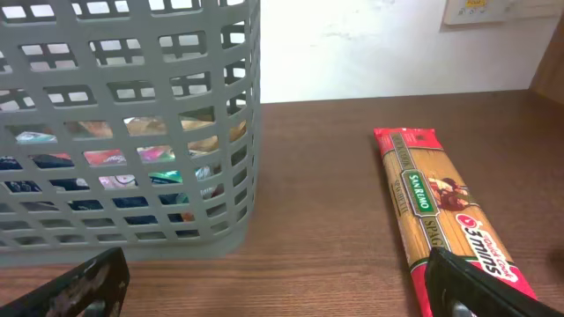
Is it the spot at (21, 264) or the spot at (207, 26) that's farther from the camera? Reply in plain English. The spot at (21, 264) is farther.
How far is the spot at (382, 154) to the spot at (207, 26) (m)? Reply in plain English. Roughly 0.311 meters in a straight line.
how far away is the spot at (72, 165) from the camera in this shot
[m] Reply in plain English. 0.208 meters, roughly.
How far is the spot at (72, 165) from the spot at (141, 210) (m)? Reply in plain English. Just about 0.060 meters.
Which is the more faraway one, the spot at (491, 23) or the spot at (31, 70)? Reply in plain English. The spot at (491, 23).
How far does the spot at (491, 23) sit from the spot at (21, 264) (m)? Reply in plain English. About 0.794 meters, straight-line.
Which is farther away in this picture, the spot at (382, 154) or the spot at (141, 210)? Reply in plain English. I'd go with the spot at (382, 154).
